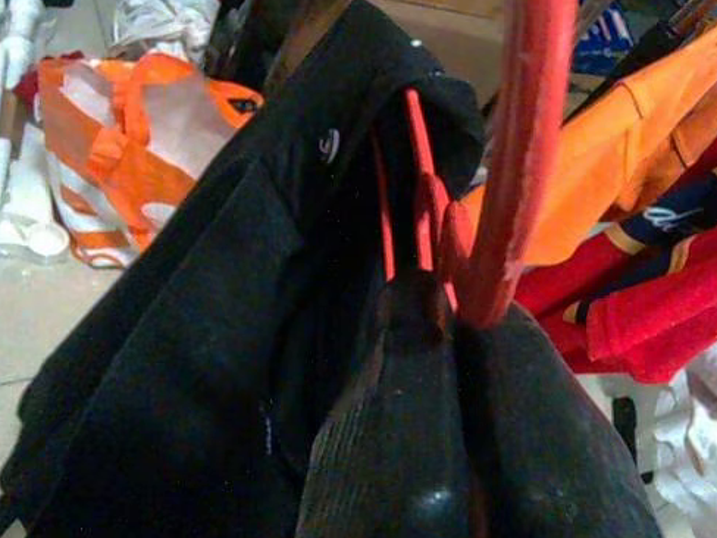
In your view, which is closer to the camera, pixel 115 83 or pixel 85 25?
pixel 115 83

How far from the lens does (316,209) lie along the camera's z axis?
0.167 metres

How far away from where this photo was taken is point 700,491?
74.7 cm

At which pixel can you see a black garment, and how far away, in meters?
(206,334), 0.163 meters

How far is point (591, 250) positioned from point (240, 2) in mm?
608

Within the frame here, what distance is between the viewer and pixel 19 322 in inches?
32.94

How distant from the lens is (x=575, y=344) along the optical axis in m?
0.687

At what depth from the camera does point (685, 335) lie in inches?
20.89

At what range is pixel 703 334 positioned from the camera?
521 millimetres

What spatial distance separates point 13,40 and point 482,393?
43.56 inches

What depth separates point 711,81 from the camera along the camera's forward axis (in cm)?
43.7

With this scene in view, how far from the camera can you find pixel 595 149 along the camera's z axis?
0.424m

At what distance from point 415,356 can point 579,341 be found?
0.668m

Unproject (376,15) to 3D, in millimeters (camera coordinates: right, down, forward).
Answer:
(6, -76, 175)

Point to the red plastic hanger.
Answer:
(525, 112)

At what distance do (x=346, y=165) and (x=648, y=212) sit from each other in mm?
584

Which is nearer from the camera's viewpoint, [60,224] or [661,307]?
[661,307]

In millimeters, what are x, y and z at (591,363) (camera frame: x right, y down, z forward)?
(271, 110, 675)

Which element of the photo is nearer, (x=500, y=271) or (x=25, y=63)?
(x=500, y=271)
